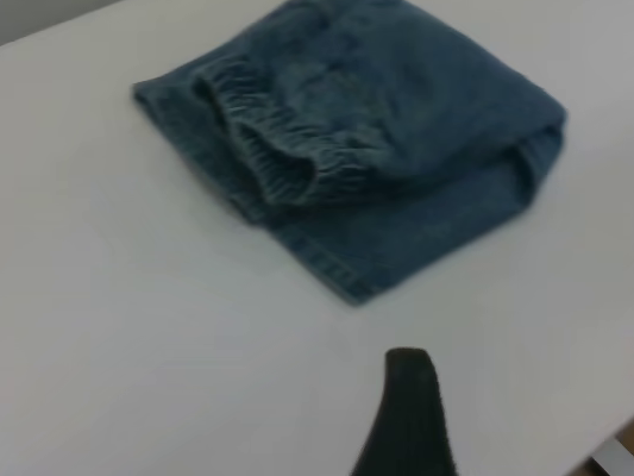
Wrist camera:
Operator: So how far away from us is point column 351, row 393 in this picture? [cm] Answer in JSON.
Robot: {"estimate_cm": 45.2}
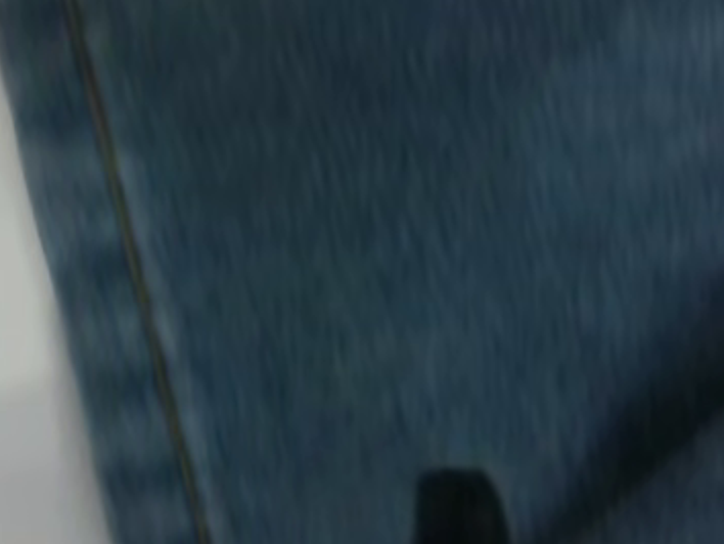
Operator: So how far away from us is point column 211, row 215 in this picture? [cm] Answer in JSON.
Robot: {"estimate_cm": 19.5}
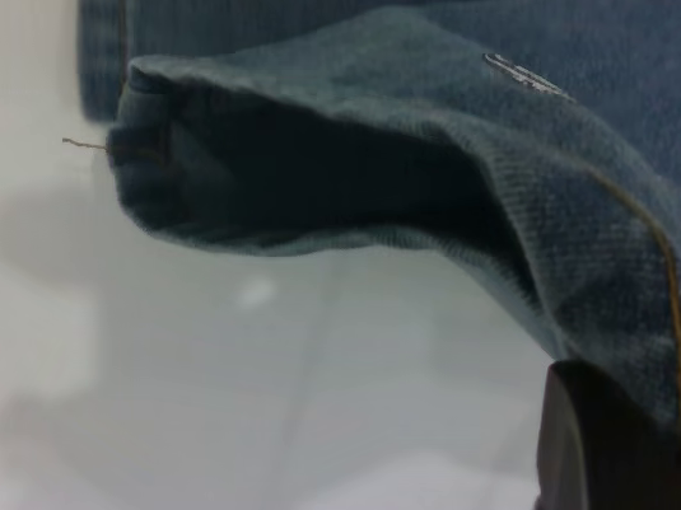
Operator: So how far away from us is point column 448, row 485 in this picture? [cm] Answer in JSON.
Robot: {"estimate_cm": 28.7}
